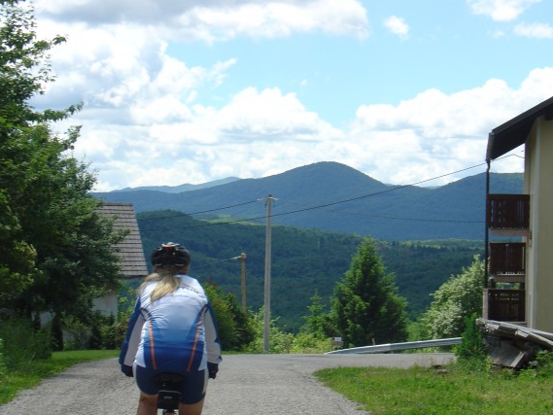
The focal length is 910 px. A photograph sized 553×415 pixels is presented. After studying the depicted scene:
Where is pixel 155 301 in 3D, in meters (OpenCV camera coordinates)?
(-0.77, 0.60, 5.78)

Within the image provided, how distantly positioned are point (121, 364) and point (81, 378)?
837cm

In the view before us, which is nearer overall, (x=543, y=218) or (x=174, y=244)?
(x=174, y=244)

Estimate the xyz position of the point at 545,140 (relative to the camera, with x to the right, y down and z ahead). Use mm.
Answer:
(6297, -1569, 21388)

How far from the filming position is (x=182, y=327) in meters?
5.60

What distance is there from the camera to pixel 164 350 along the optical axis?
547 cm

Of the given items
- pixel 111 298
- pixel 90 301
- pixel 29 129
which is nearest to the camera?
pixel 29 129

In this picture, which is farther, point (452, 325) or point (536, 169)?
point (452, 325)

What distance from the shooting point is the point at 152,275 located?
6.12 meters

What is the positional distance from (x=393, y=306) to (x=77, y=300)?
38.9 metres

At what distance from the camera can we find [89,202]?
72.2ft

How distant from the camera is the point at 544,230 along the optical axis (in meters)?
21.3

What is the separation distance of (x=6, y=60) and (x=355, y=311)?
47440 millimetres

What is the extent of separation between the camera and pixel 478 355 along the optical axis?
18.4 meters

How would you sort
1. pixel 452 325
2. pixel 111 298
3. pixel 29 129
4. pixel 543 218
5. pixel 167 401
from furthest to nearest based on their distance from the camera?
1. pixel 452 325
2. pixel 111 298
3. pixel 543 218
4. pixel 29 129
5. pixel 167 401

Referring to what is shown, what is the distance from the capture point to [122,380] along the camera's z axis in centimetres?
1364

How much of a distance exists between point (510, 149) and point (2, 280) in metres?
15.7

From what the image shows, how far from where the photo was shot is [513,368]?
15920 millimetres

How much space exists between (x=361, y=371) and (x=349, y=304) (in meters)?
44.6

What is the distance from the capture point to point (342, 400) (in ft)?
37.8

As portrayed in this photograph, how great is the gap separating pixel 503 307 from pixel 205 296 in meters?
19.1

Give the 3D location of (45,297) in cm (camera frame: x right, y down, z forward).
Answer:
(-599, 234, 2360)

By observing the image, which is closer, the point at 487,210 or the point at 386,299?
the point at 487,210
